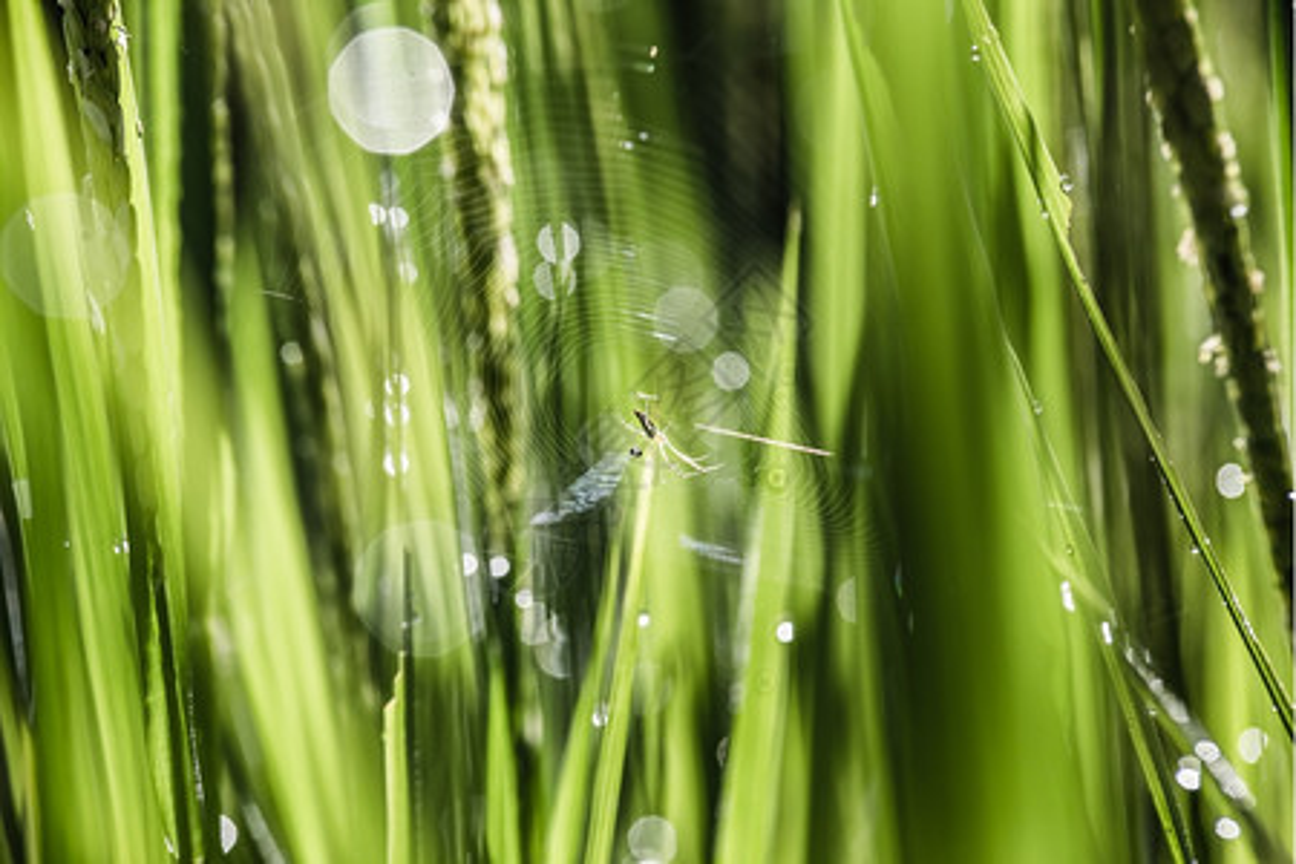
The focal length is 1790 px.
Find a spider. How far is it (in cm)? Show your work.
Location: (663, 444)
Edges: (635, 416), (704, 473)
Size in the image = sqrt((704 - 635)^2 + (473 - 416)^2) = 89 px
Real size ≈ 1.3 cm
Distance from the camera = focal length * real size / size in the image = 1790 * 1.3 / 89 = 26.1 cm
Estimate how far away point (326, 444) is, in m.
0.27
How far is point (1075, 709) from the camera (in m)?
0.25
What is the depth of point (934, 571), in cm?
25.2
